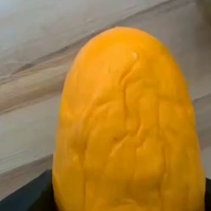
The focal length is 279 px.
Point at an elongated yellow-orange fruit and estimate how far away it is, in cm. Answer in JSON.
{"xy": [129, 149], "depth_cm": 7.5}
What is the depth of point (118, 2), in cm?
13.4
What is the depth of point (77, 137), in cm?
7.8
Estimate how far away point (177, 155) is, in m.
0.08
